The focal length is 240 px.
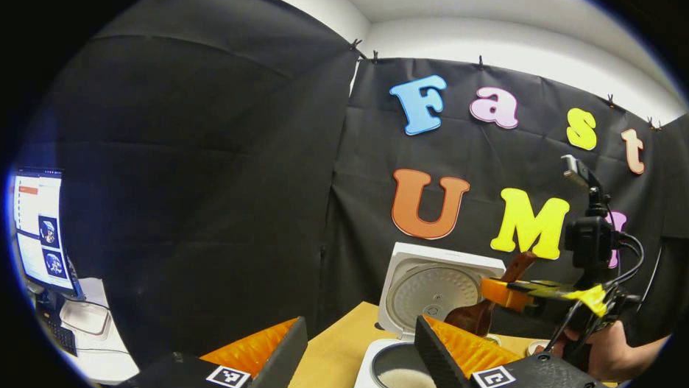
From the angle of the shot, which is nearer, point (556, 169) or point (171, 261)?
point (171, 261)

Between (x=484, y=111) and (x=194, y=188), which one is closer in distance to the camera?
(x=194, y=188)

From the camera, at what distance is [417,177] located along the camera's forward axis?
908 millimetres

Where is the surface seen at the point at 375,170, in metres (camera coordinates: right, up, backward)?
(0.129, 0.113, -0.972)

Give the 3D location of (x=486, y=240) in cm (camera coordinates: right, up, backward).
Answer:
(53.9, -19.1, -76.2)

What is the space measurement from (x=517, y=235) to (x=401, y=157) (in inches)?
23.42

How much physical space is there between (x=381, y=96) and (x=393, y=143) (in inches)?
11.59

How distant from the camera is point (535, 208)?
0.693 metres

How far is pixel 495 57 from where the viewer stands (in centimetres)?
81.7

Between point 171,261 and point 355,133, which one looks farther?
point 355,133

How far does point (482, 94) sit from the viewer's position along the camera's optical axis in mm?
827

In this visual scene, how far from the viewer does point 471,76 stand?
85.8 cm

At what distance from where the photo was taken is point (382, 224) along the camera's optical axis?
0.925m

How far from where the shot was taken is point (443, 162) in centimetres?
88.0

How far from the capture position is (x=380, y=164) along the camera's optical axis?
969 millimetres

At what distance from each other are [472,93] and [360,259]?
979mm

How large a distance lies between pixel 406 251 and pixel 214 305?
0.661 m
